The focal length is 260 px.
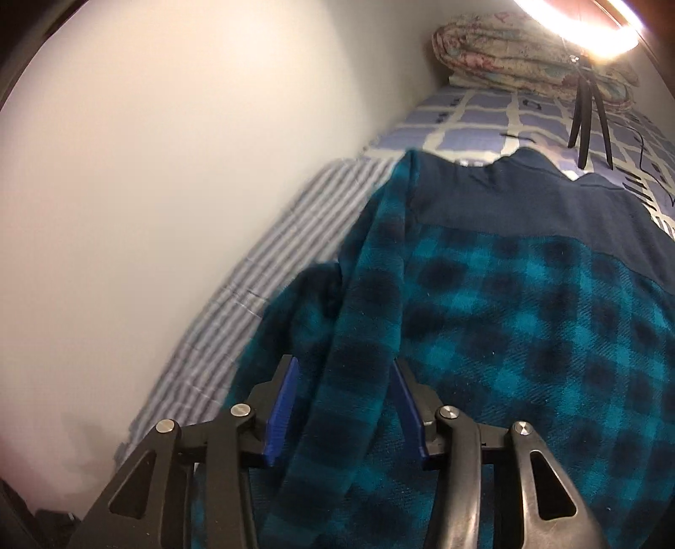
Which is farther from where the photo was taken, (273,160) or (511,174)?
(273,160)

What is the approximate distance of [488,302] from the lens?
0.627ft

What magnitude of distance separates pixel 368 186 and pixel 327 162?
0.108 m

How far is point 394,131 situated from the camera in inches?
20.91

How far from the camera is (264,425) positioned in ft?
0.233

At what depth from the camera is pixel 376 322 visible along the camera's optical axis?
19.0cm

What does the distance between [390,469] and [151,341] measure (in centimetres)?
31.5

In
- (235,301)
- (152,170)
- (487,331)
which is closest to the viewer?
(487,331)

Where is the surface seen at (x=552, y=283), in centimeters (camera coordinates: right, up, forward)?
(18.5, 0.8, 17.3)

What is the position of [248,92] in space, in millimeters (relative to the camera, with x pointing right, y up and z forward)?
(-131, 288, 283)

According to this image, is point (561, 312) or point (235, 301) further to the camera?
point (235, 301)

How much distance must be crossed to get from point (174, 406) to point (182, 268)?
194 millimetres

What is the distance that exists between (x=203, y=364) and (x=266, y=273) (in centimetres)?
15.6

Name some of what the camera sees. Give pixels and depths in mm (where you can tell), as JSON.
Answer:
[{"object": "blue checked sheet", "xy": [472, 118], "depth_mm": 456}, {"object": "folded floral quilt", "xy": [527, 55]}, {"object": "white wall", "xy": [147, 168], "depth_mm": 221}, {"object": "tripod", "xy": [586, 118]}]

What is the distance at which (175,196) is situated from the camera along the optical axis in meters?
0.263

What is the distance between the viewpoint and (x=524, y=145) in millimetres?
336

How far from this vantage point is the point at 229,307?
35.4cm

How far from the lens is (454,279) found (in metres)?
0.217
